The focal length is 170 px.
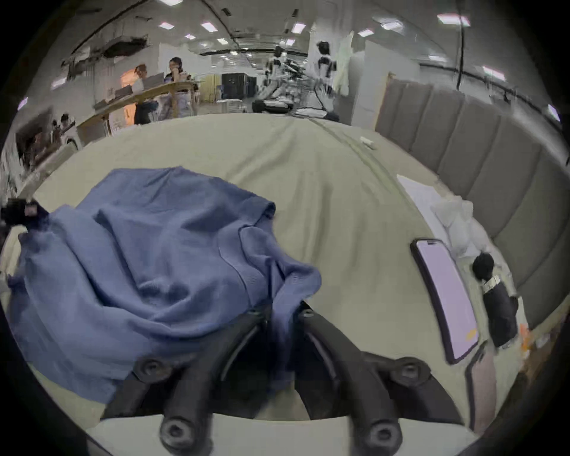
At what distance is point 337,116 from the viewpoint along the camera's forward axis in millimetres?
2177

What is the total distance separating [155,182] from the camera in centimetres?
19.1

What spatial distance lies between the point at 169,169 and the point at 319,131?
475 millimetres

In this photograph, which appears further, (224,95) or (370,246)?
(224,95)

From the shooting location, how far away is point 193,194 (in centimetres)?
17.7

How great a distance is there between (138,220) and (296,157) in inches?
10.47

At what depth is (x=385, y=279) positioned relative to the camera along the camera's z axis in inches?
5.30

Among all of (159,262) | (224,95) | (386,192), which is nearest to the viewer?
(159,262)

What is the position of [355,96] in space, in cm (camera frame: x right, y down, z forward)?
(113.9, -213.3, 203.2)

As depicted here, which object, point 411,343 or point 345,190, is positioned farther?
point 345,190

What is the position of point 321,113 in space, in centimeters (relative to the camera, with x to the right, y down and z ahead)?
(55.8, -172.8, 213.9)

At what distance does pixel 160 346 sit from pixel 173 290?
0.041 metres

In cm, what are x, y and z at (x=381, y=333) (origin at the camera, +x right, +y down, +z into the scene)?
(7.4, 8.1, 10.0)

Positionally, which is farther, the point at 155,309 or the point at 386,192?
the point at 386,192

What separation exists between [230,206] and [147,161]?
26.8 centimetres

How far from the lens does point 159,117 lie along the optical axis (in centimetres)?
158.9

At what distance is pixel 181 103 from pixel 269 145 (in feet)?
7.985

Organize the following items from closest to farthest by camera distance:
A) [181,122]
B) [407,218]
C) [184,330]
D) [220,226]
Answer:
[184,330] → [220,226] → [407,218] → [181,122]

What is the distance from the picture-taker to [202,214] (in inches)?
5.50

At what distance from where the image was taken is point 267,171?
0.245m

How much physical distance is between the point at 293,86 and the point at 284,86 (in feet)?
0.665

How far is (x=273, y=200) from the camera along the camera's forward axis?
196mm

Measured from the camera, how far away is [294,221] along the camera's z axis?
174mm
